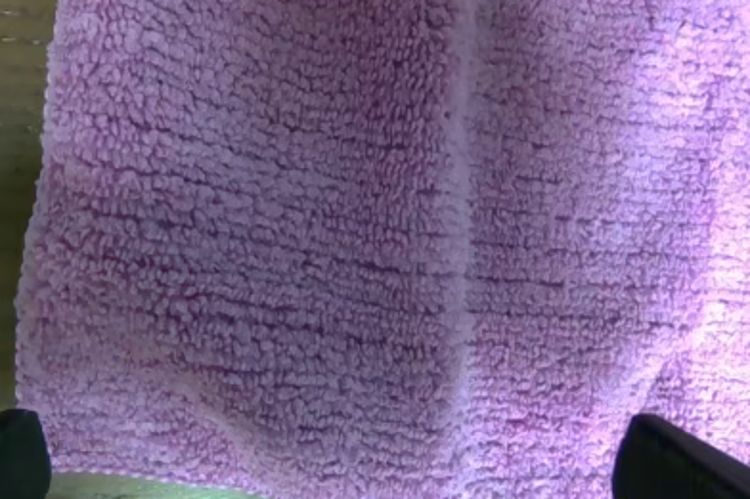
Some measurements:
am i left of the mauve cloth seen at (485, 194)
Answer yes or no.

Yes

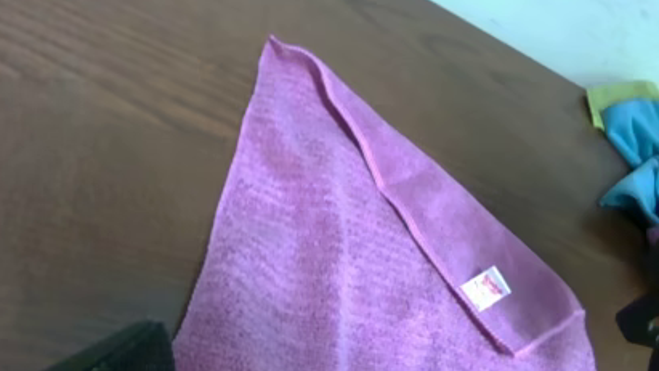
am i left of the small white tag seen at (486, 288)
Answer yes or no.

Yes

